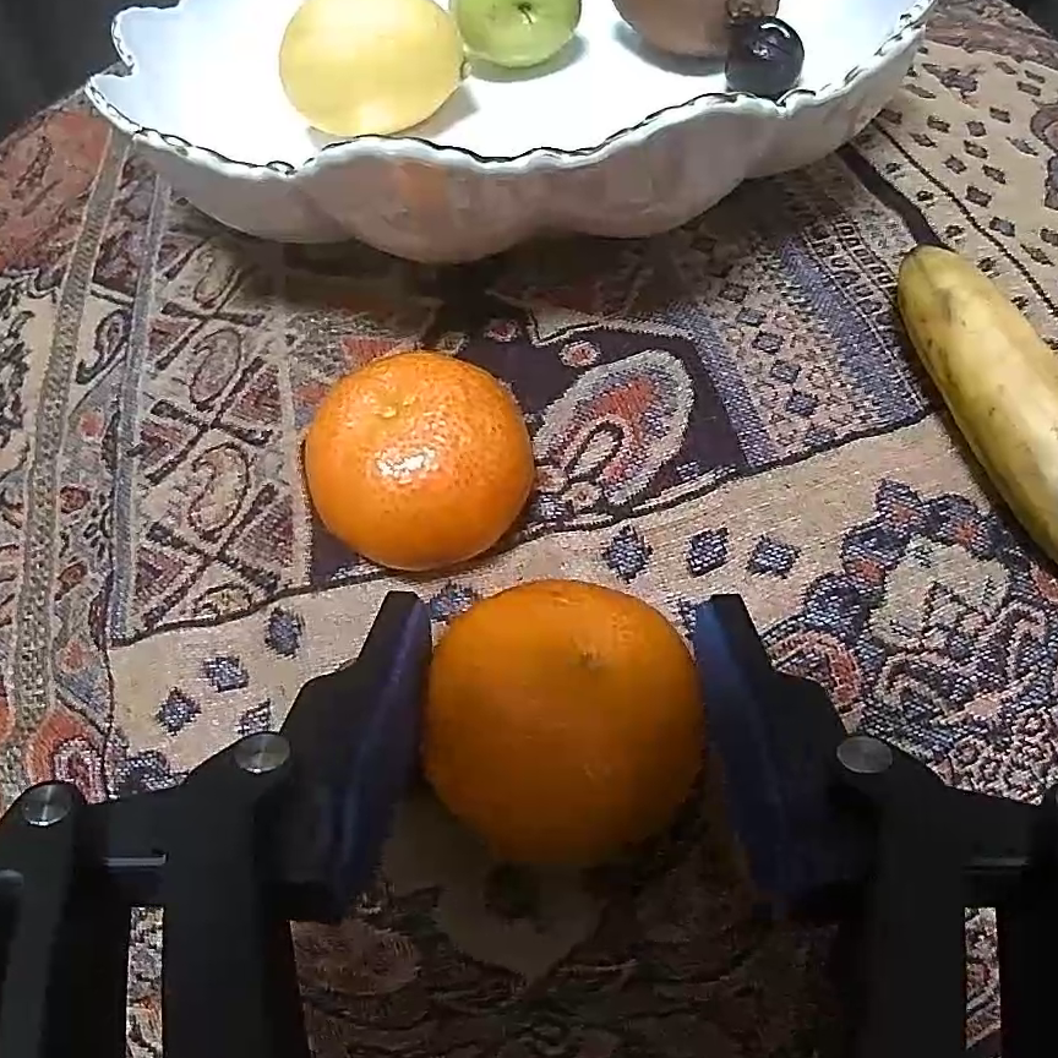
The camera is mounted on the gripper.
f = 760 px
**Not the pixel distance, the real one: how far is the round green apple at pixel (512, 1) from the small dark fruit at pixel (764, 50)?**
~87 millimeters

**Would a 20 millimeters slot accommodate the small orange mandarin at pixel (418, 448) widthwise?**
Nope

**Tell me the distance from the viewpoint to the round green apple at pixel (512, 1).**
~231 millimeters

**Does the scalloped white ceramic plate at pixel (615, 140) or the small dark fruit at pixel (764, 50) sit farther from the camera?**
The small dark fruit

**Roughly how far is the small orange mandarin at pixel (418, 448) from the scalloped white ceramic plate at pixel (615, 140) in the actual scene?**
~69 millimeters

